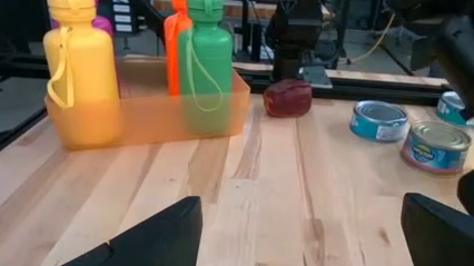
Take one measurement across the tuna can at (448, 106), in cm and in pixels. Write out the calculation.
Actual span: about 6.3 cm
Edges: (441, 96), (462, 125)
Span in pixels = sqrt((462 - 441)^2 + (125 - 96)^2) = 36 px
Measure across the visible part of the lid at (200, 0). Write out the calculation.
Actual span: about 4.4 cm
Edges: (187, 0), (223, 0)
Span in pixels = 223 - 187 = 36 px
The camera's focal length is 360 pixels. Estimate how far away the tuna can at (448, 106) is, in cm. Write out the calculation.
Depth = focal length * actual span / span in pixels = 360 * 6.3 / 36 = 63.0 cm
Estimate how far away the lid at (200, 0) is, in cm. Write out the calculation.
Depth = focal length * actual span / span in pixels = 360 * 4.4 / 36 = 44.0 cm
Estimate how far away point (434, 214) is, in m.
0.09
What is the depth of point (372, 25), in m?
4.40
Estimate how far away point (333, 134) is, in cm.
55.4
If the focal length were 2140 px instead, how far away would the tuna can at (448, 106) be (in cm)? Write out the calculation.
Depth = focal length * actual span / span in pixels = 2140 * 6.3 / 36 = 374.5 cm
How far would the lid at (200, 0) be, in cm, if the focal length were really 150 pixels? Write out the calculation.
Depth = focal length * actual span / span in pixels = 150 * 4.4 / 36 = 18.3 cm
